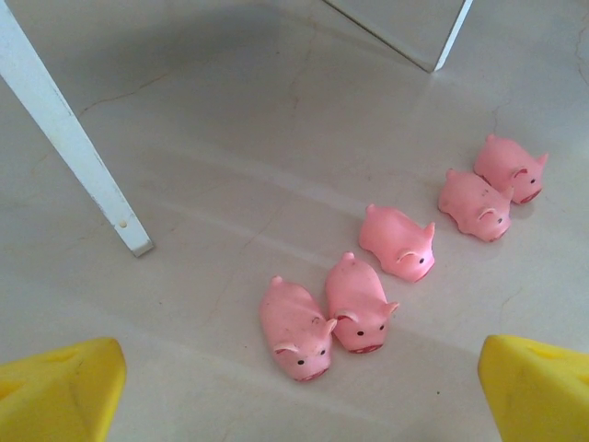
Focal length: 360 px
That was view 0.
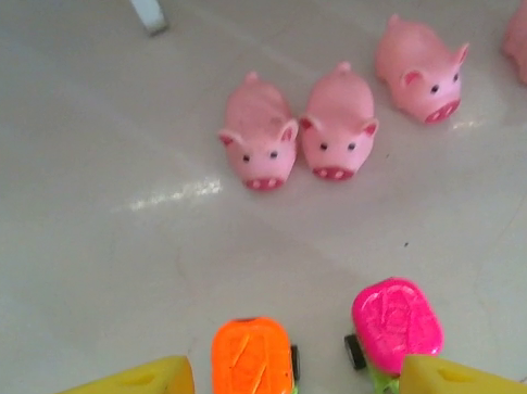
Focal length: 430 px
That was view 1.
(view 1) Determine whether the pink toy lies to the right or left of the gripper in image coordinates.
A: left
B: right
B
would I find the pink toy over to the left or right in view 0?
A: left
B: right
B
